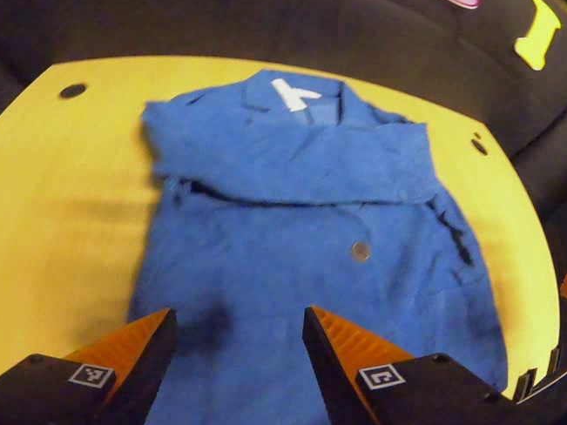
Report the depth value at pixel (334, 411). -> Approximately 8.2 cm.
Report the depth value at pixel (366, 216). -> The camera is 30.9 cm from pixel (366, 216).
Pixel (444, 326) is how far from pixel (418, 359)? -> Best guess: 22.2 cm.
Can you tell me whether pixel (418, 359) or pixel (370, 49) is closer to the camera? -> Pixel (418, 359) sits closer.
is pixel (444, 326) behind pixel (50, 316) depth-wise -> Yes
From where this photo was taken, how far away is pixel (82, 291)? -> The depth is 19.7 cm.
